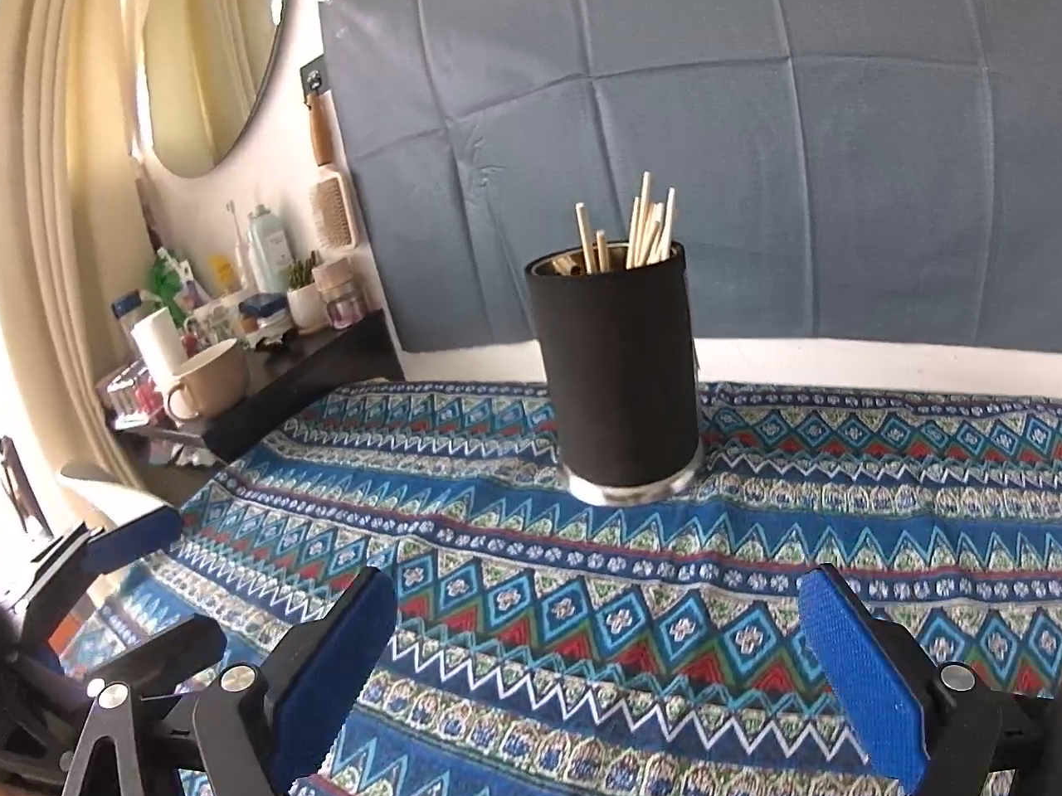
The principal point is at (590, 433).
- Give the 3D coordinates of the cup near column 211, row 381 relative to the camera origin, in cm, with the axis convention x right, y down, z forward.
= -43.9, -5.8, 47.1
